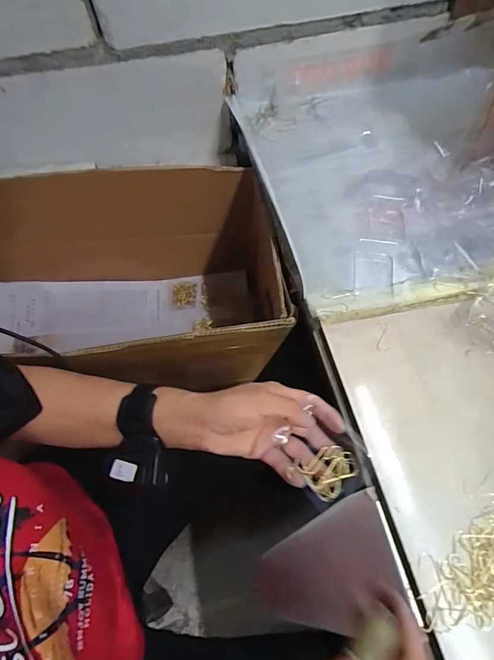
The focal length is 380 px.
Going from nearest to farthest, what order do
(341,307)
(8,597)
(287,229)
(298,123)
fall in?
(8,597) → (341,307) → (287,229) → (298,123)

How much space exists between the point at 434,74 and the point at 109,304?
807mm

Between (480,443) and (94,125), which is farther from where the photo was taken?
(94,125)

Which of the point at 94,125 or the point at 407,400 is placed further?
the point at 94,125

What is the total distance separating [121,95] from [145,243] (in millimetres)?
268

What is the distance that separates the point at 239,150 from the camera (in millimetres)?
798

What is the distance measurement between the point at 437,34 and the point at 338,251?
0.50 meters

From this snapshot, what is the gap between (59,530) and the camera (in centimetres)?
31.2

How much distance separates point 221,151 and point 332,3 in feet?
0.99

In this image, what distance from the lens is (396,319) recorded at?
465 mm

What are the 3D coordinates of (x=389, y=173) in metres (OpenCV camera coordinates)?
(0.218, -0.240, 0.587)

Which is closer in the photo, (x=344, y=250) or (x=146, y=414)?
(x=146, y=414)

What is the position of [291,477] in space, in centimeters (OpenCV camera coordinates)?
(4.0, 13.2, 34.3)

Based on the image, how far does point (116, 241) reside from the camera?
80.3 centimetres

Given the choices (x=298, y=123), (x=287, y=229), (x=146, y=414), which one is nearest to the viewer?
(x=146, y=414)

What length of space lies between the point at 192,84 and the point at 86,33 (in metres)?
0.18

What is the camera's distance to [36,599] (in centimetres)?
27.1

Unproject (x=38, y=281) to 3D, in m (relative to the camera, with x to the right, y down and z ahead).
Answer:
(-0.466, -0.108, 0.853)

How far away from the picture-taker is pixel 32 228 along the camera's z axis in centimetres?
74.5

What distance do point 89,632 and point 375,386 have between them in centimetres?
34.9

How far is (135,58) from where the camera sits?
0.63m

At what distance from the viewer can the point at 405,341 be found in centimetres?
44.6

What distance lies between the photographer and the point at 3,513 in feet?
0.87
